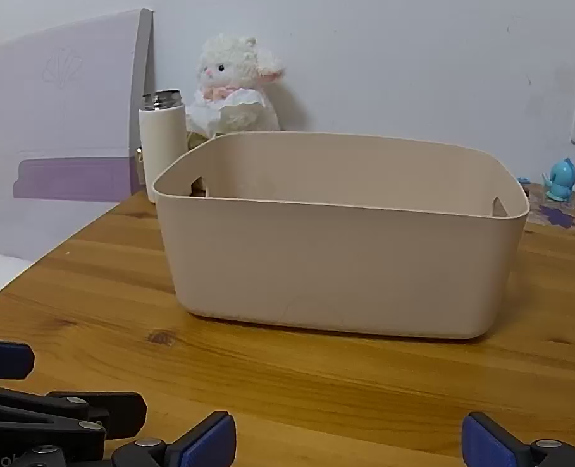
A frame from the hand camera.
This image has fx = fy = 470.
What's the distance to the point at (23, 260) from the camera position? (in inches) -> about 41.4 in
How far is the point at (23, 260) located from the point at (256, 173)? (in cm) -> about 82.5 cm
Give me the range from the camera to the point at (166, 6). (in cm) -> about 83.4 cm
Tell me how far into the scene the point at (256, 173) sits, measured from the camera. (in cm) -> about 52.9 cm
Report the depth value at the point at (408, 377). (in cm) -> about 32.8 cm
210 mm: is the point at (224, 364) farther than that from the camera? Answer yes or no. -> yes
